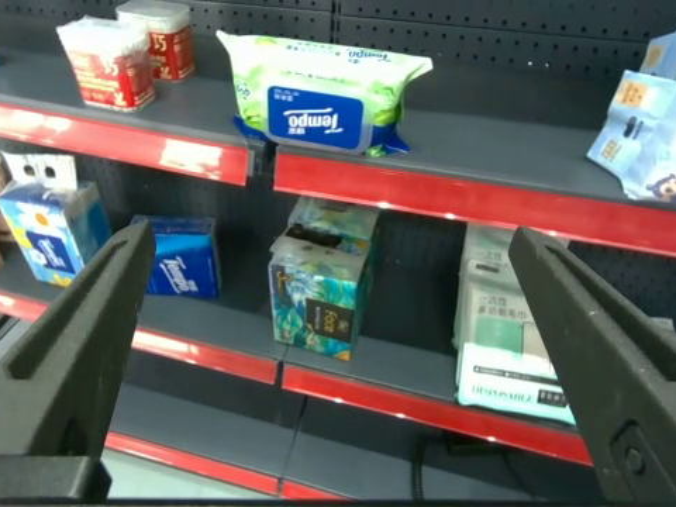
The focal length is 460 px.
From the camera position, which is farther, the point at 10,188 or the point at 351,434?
the point at 351,434

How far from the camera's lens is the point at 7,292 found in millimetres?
829

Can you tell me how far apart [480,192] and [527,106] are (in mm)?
200

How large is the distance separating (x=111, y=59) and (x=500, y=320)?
25.00 inches

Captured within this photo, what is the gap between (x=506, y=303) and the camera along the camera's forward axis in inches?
29.43

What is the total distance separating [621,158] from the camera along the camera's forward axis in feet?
1.555

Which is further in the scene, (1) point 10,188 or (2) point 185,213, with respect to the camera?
(2) point 185,213

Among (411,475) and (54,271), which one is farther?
(411,475)

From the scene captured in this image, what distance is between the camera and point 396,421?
3.474 ft

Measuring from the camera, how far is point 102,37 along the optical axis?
0.486 meters

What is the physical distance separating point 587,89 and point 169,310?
0.729m

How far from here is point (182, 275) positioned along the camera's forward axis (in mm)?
806

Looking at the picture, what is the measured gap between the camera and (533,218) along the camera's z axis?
467mm

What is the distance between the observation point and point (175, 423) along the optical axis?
1023 millimetres

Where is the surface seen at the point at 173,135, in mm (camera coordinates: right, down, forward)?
(-181, -129, 502)

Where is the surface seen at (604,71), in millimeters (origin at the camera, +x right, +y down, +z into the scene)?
(351, -241, 652)

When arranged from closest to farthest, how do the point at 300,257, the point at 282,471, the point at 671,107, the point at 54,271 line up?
the point at 671,107, the point at 300,257, the point at 54,271, the point at 282,471

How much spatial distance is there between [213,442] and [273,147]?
75.5 centimetres

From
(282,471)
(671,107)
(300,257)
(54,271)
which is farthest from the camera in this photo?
(282,471)

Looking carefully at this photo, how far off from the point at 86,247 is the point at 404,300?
57.4 centimetres

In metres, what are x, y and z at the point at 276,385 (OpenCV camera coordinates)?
(-0.101, 0.216, 0.754)

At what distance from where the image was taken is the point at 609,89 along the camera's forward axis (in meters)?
0.645

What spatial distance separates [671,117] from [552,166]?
0.099 metres
